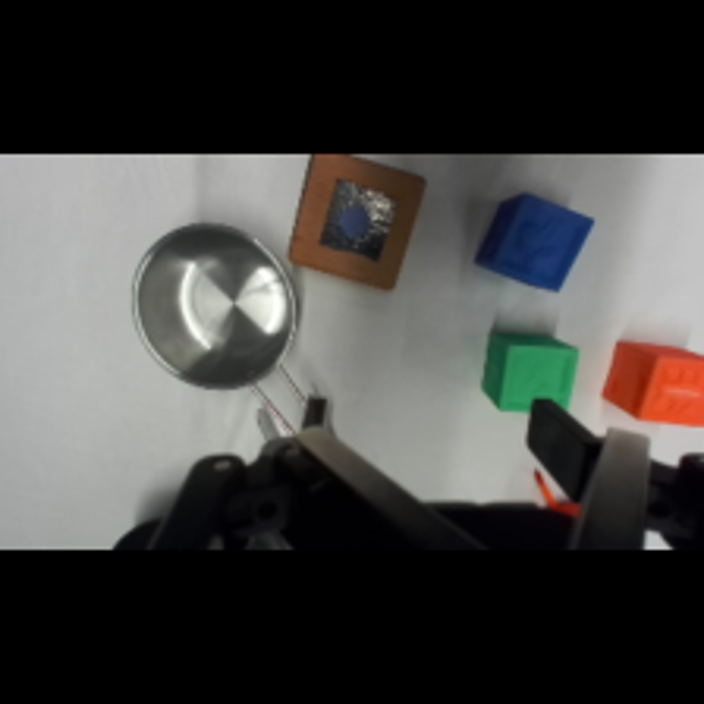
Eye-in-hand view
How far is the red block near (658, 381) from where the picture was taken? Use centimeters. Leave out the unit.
30.5
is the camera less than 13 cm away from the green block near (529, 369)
No
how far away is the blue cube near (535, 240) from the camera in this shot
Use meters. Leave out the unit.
0.285
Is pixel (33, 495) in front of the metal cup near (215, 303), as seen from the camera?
No
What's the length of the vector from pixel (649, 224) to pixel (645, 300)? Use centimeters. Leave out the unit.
6.4
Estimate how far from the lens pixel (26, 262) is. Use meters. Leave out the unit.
0.358
